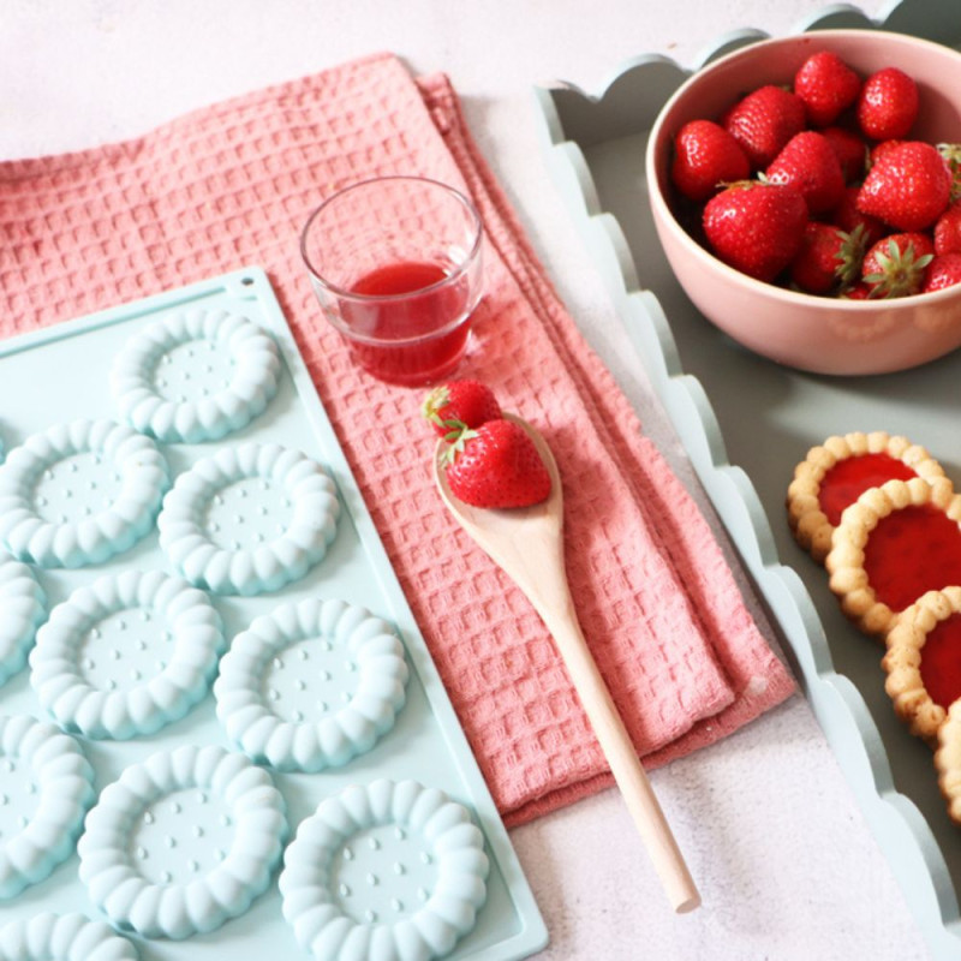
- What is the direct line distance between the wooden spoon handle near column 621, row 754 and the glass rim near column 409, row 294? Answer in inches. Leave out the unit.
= 7.8
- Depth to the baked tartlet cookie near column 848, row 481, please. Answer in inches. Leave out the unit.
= 26.5
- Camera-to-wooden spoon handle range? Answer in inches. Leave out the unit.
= 24.6
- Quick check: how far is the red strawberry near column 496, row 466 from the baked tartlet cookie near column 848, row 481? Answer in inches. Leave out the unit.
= 5.1
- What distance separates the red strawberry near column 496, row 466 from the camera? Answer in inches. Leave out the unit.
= 26.5
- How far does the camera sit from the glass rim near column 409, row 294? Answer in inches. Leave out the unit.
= 27.6
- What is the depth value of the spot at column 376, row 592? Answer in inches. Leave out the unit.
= 26.8
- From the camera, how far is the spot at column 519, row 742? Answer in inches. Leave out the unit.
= 25.4
